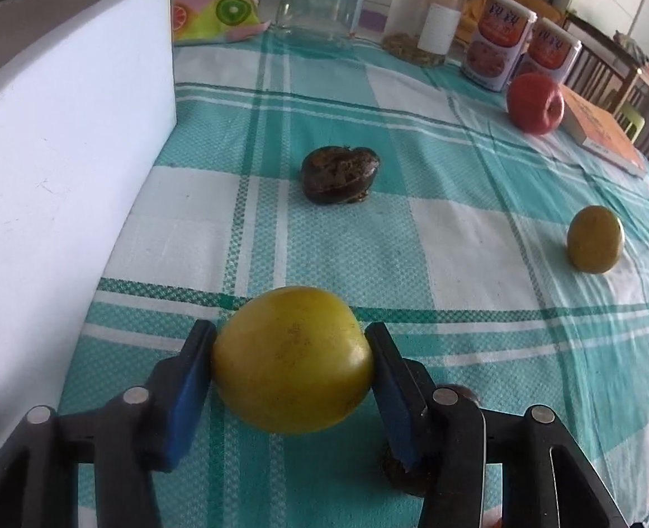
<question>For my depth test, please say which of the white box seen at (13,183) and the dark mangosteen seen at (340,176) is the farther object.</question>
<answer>The dark mangosteen is further away.</answer>
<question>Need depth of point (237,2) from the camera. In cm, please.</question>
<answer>About 26.2 cm.</answer>
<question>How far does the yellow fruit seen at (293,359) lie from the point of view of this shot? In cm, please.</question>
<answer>About 9.3 cm from the camera.</answer>
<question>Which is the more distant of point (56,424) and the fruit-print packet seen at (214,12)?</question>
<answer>The fruit-print packet seen at (214,12) is deeper.</answer>
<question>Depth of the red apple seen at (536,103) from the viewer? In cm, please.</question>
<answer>27.8 cm.</answer>
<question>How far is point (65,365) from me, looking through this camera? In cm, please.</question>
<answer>About 10.6 cm.</answer>
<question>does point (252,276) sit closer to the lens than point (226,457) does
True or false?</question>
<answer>False</answer>
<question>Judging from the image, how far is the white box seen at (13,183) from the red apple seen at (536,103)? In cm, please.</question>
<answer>Straight line: 39.9 cm.</answer>
